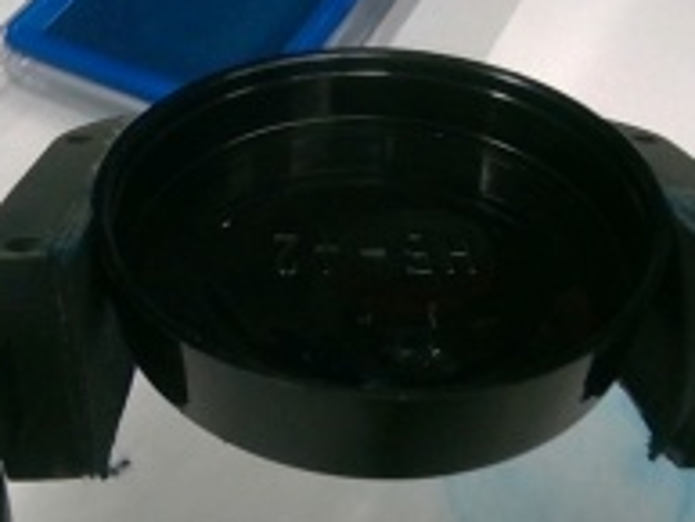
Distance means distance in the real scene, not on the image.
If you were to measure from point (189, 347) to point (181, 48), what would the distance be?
0.484 feet

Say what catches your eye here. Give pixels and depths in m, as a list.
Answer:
- black cap (379, 257): 0.086 m

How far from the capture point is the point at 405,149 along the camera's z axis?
9.2 cm

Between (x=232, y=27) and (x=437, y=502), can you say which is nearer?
(x=437, y=502)

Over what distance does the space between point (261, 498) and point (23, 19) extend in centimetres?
14.4

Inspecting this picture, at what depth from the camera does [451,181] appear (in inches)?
3.56

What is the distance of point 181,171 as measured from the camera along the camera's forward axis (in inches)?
3.59

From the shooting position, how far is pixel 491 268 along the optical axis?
84 millimetres

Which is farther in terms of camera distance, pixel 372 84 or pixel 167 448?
pixel 167 448

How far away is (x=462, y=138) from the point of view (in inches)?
3.62

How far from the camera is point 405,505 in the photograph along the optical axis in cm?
14.7

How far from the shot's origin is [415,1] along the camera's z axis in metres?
0.215

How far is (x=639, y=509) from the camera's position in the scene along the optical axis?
5.60 inches

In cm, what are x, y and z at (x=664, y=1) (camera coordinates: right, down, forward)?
(8.2, -6.8, 20.4)

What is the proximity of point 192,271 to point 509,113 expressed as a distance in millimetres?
41

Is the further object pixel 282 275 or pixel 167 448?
pixel 167 448

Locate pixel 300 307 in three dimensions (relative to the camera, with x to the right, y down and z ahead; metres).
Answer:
(-0.005, 0.005, 0.083)

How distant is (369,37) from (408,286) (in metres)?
0.141
